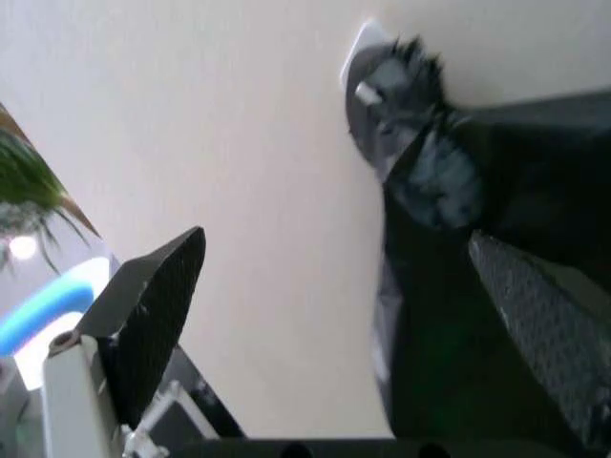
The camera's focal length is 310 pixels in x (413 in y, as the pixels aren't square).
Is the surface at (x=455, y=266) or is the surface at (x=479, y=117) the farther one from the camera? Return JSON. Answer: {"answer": "surface at (x=455, y=266)"}
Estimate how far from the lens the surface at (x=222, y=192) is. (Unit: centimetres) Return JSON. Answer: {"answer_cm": 42.3}
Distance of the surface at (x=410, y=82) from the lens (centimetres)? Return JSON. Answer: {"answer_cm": 21.0}
